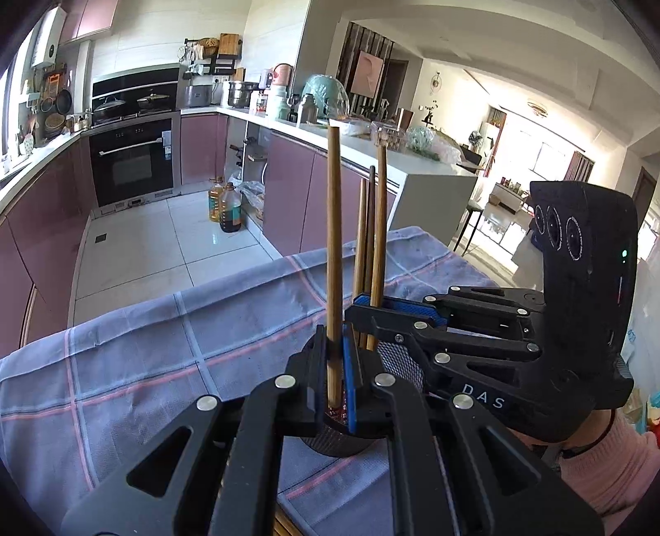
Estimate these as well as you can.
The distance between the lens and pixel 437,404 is 7.2 centimeters.
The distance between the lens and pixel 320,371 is 9.0 centimeters.
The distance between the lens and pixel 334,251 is 12.3 centimeters.
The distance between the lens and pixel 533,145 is 387.3 centimeters.
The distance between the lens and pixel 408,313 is 14.1 centimeters.
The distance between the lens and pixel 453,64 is 302.3 centimeters.
